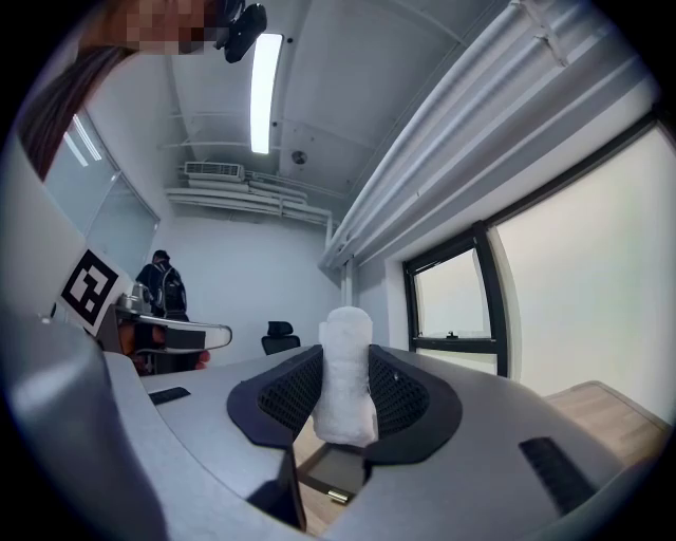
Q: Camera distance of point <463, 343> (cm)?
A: 99 centimetres
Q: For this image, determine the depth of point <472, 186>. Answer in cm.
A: 79 centimetres
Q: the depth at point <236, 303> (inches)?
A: 80 inches
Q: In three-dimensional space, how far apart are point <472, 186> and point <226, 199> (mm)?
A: 3023 millimetres
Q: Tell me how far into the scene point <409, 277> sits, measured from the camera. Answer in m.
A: 1.69 metres
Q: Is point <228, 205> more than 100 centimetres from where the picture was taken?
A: Yep
